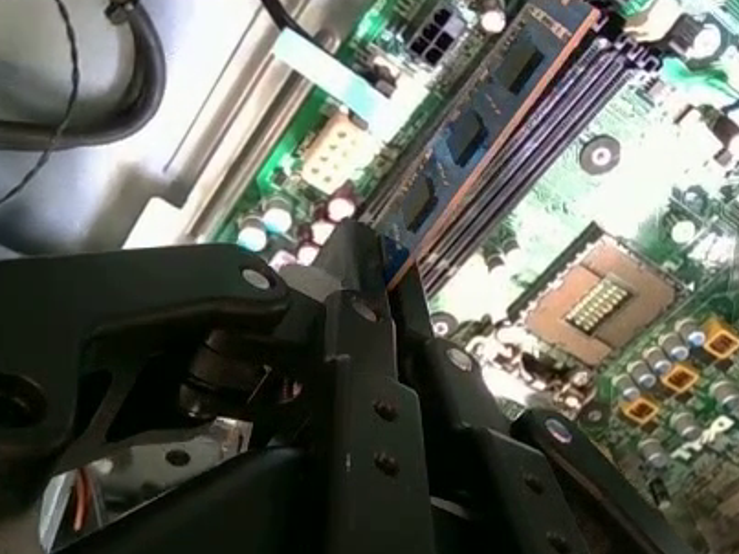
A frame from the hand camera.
The ram near <490, 110> appears at a camera distance of 15.1 centimeters.
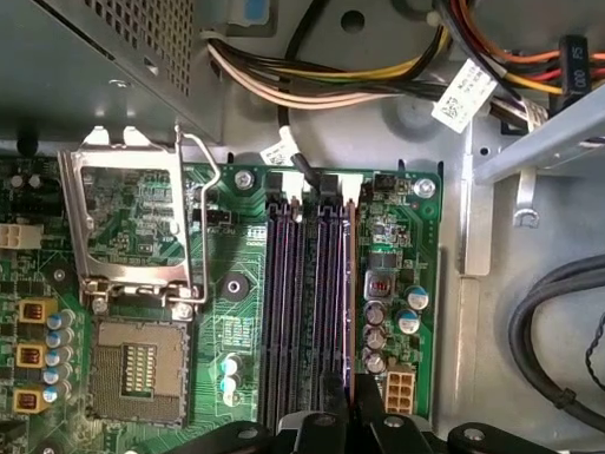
The point at <104, 71> appears at a camera distance of 11.8 centimeters.
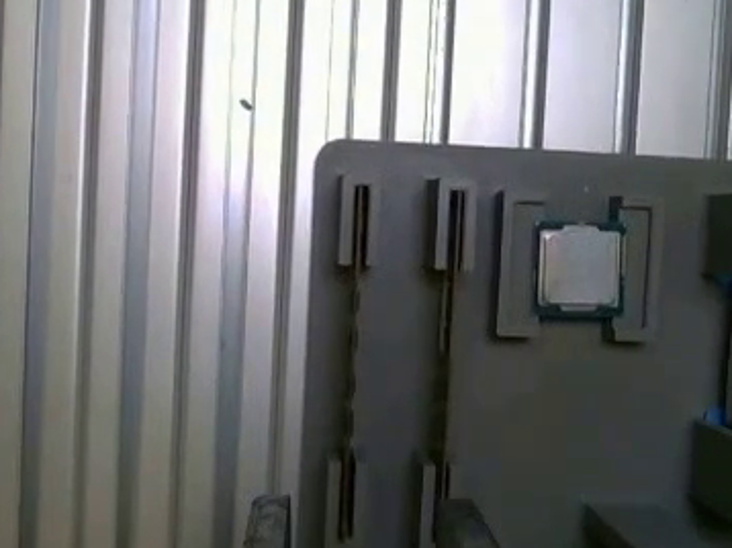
The small square silver CPU chip near <581, 268> appears at a camera distance of 32.1 centimeters.
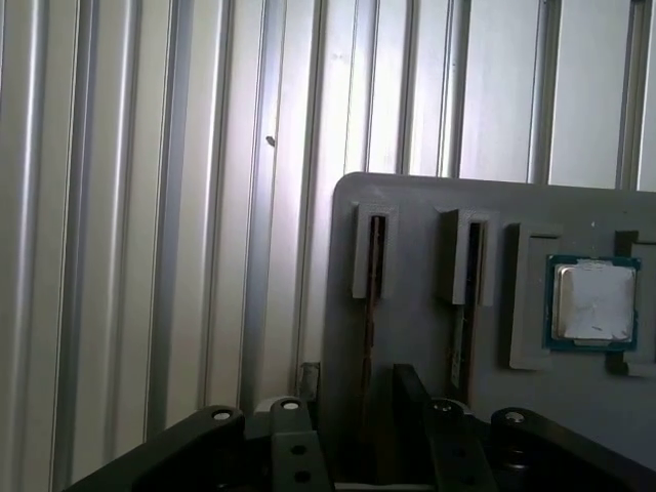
The inner ram near <461, 350> appears at a camera distance of 15.9 centimeters.
